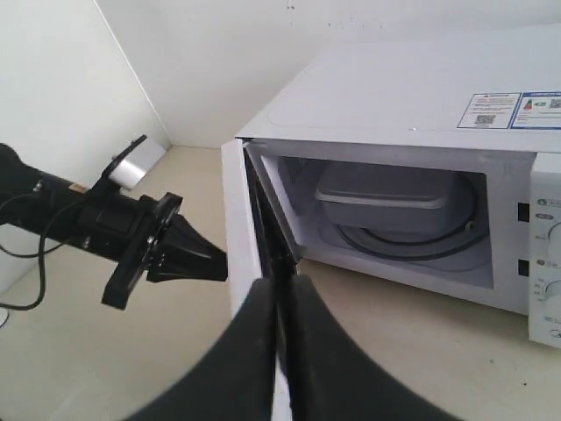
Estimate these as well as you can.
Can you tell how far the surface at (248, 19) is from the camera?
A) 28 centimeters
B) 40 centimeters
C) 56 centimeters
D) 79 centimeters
D

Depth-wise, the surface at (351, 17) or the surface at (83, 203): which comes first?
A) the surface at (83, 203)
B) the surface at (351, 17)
A

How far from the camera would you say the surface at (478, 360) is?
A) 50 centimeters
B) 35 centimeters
A

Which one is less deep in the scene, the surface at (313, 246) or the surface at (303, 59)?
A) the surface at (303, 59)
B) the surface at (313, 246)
B

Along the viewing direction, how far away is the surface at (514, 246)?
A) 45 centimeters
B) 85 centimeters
A

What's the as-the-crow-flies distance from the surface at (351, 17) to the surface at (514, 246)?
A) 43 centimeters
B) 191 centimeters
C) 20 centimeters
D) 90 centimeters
A

